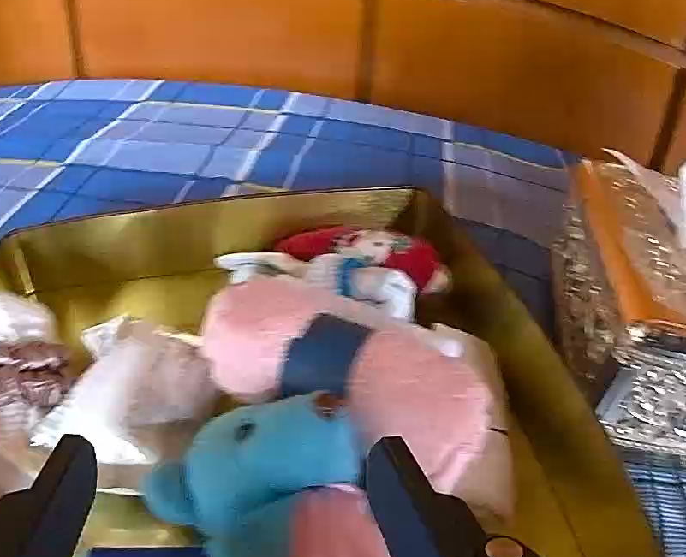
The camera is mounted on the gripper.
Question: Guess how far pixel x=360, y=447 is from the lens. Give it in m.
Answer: Approximately 0.180 metres

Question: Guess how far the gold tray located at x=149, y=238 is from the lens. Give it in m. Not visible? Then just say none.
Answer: Approximately 0.306 metres

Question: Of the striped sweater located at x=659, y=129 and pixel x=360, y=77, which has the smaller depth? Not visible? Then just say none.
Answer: none

